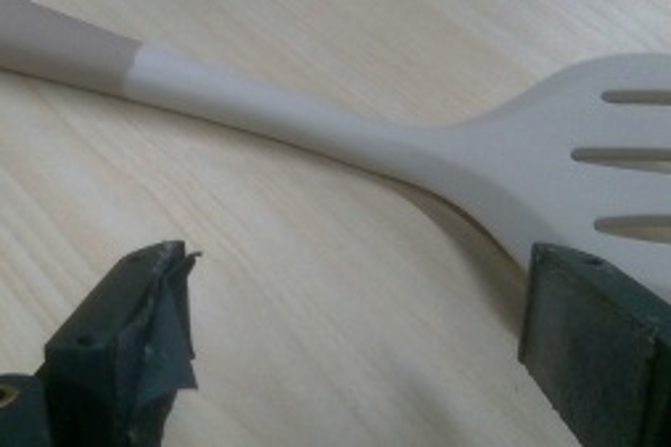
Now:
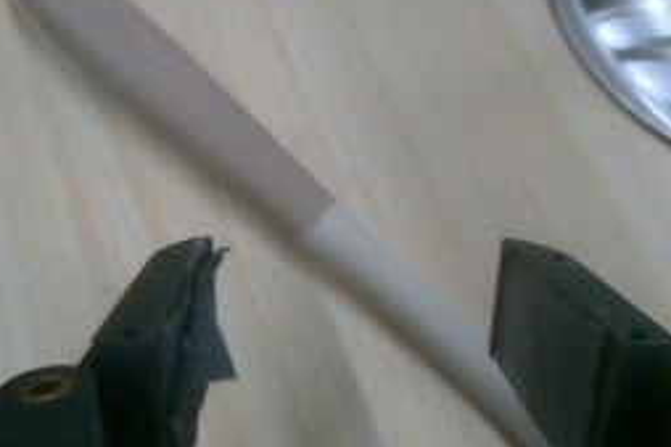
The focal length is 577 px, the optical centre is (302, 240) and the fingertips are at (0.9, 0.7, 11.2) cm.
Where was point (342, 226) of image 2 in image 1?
[156, 59]
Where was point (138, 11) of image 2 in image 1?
out of view
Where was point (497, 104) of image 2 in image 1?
out of view
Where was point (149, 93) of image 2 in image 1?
out of view
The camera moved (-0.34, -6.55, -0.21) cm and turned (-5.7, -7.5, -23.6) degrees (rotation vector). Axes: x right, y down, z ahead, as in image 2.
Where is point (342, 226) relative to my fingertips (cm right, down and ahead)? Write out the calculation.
In image 1: (156, 59)
Lens distortion: small
Corrected for the turn = (156, 59) rotated by (5.7, 7.5, 23.6) degrees = (326, -31)
Parallax in y = -31 - 226 = -257 px
Pixels from centre = -31 - 240 = -271 px
Depth = (focal length * move down - pixels from centre * move ahead) / parallax = (577 * (-6.55) - (-271) * (-0.21)) / (-257) = (-3779.35 - 56.91) / (-257) = -3836.26 / (-257) = 14.9 cm
Right of the camera = (x - centre x) * depth / focal length = (342 - 302) * 14.9 / 577 = 1.0 cm
Down from the camera = (y - centre y) * depth / focal length = (226 - 240) * 14.9 / 577 = -0.4 cm
Offset = (right, down, depth) - fingertips = (1.0, -0.4, 14.9) - (0.9, 0.7, 11.2) = (0.1, -1.1, 3.7) cm
Between the fingers? no
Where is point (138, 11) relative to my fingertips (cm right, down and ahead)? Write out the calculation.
In image 1: out of view, so can't triangulate
Estimated depth ≈ 16.6 cm
Right of the camera = (x - centre x) * depth / focal length = (138 - 302) * 16.6 / 577 = -4.7 cm
Down from the camera = (y - centre y) * depth / focal length = (11 - 240) * 16.6 / 577 = -6.6 cm
Offset = (right, down, depth) - fingertips = (-4.7, -6.6, 16.6) - (0.9, 0.7, 11.2) = (-5.6, -7.3, 5.4) cm
Between the fingers? no
